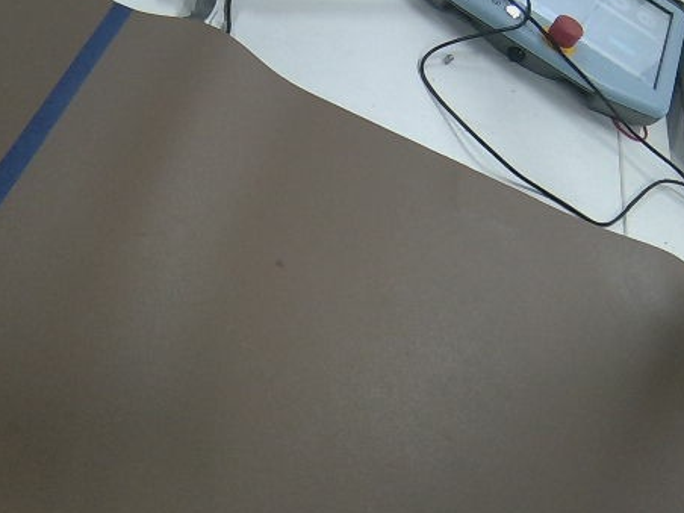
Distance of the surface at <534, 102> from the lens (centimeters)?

66.6 cm

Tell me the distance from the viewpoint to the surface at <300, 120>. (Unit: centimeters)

37.2 cm

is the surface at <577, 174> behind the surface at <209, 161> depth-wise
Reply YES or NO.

YES

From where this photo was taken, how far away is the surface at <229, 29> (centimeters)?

55.2 cm

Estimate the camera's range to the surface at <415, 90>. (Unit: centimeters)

60.6 cm

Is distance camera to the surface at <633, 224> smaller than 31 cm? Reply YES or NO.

NO

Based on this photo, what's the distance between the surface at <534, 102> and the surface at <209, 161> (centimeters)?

42.1 cm

